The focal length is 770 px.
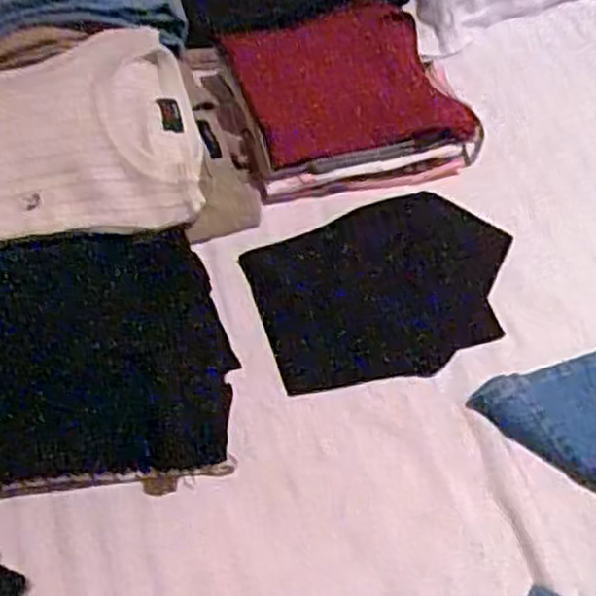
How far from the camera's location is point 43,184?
733 mm

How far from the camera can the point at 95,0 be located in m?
0.87

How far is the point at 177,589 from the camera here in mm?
587

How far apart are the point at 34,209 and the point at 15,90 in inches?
5.68

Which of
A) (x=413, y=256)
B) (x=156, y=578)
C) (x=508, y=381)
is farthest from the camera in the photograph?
(x=413, y=256)

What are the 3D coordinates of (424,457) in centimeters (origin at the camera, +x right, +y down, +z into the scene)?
(11.0, 14.0, 68.0)

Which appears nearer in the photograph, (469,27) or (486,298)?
(486,298)

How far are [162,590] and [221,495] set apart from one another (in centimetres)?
9.3

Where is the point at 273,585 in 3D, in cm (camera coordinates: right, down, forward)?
(-1.9, 22.5, 59.7)

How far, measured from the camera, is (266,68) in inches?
36.57

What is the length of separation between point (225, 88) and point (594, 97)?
0.45m

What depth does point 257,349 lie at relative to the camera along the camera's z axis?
732 millimetres

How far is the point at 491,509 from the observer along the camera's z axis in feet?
2.16

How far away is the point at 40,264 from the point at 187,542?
0.986ft

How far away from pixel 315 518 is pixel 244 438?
0.301 ft

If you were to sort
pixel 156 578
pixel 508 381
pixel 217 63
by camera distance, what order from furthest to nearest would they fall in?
pixel 217 63 → pixel 508 381 → pixel 156 578

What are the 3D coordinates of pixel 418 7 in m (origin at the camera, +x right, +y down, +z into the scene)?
(0.154, -0.375, 1.009)

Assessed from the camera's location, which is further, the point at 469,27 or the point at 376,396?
the point at 469,27

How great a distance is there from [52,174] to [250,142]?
0.737ft

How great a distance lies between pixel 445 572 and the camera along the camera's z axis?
62.6cm

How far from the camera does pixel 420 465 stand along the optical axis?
67.6 cm

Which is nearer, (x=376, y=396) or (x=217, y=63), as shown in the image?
(x=376, y=396)

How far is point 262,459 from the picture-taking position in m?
0.67
